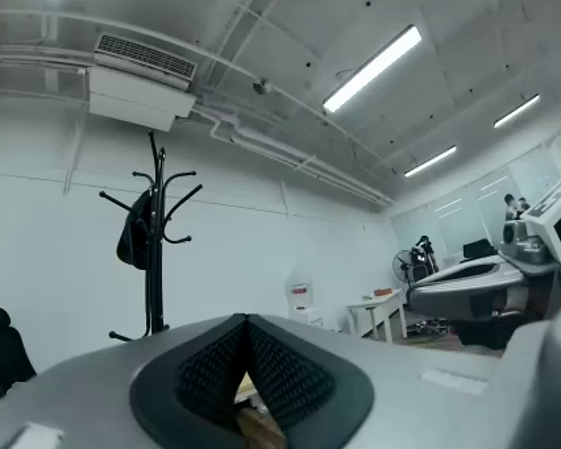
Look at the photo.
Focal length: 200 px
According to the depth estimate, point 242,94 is two hundred twenty-seven centimetres from the camera.
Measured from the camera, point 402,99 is two hundred eighty-five centimetres away.
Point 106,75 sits ninety-five centimetres from the camera.
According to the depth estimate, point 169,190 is one hundred seventy centimetres from the camera.
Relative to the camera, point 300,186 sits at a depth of three hundred twenty-one centimetres.
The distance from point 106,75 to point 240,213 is one hundred eighty-five centimetres.
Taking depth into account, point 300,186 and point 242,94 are one hundred sixty-three centimetres apart.
